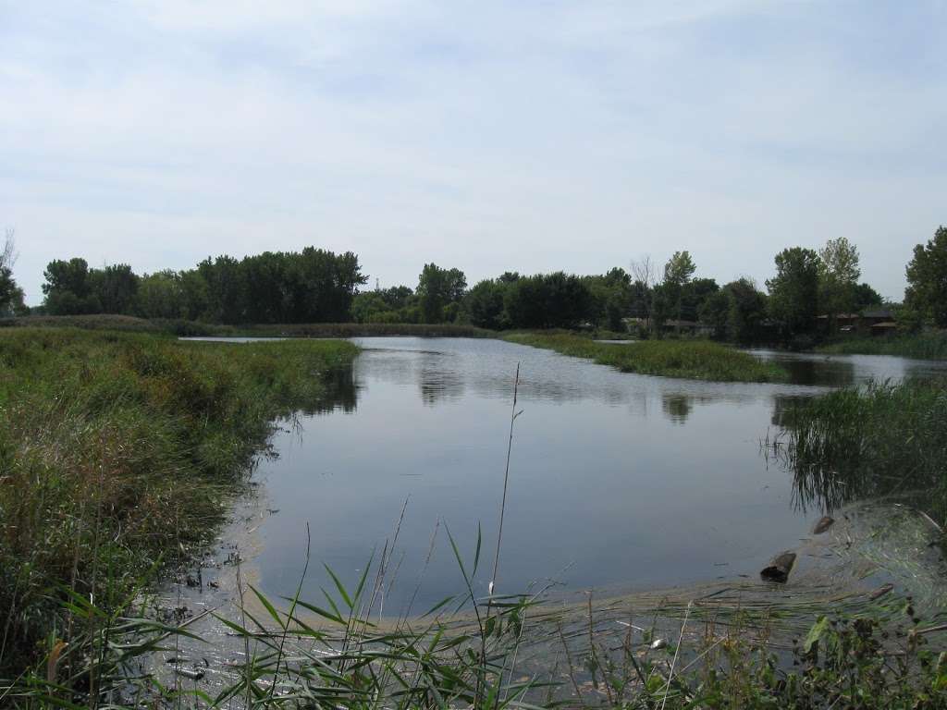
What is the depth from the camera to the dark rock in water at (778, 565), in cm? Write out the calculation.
Opposite edges: (761, 578), (796, 553)
Real span across the line of sight: about 38.9 cm
Apparent span = sqrt((796 - 761)^2 + (578 - 553)^2) = 43 px
Focal length: about 720 px
Depth = focal length * real span / apparent span = 720 * 38.9 / 43 = 651.3 cm
